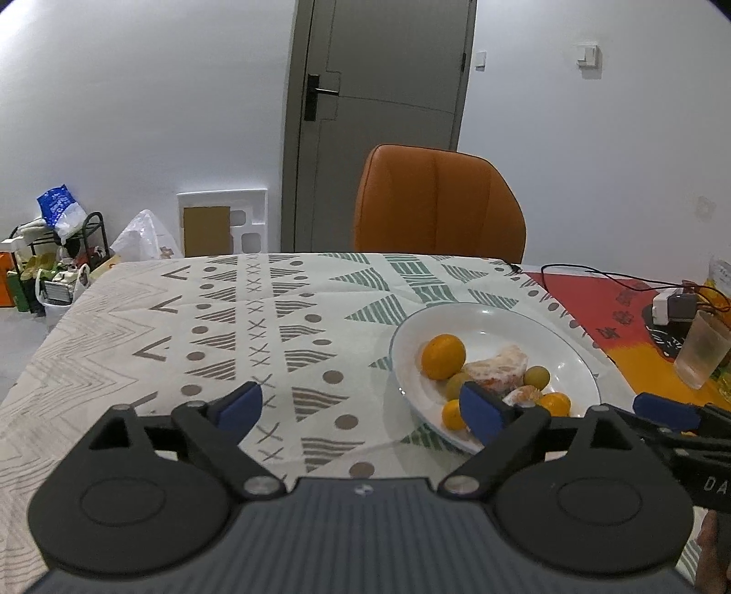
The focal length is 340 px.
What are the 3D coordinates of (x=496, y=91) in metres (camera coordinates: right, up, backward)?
(0.618, 0.989, -1.259)

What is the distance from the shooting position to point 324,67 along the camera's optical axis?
1320 mm

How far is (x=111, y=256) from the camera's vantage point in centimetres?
150.1

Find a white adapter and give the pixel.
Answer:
[667, 309]

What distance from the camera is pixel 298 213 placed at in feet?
5.546

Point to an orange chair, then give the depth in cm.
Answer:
(439, 201), 82.1 cm

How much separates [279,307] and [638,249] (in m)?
0.966

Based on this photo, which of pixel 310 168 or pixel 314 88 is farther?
pixel 310 168

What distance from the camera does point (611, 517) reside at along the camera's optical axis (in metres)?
0.040

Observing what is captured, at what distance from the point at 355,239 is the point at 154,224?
1.210 meters

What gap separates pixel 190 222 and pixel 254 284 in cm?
135.4

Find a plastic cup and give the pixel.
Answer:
(701,350)

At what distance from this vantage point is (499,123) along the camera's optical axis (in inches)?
50.85

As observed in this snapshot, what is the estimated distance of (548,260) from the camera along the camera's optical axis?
112.5cm

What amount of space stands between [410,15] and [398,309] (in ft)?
5.526

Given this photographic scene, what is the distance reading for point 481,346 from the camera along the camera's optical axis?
1.162ft

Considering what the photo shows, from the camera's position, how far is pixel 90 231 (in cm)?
127.4

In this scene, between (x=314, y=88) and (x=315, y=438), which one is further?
(x=314, y=88)

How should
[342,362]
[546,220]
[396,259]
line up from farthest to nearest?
[546,220]
[396,259]
[342,362]

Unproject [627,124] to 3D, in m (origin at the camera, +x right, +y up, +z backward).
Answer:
(0.783, 0.536, -0.664)
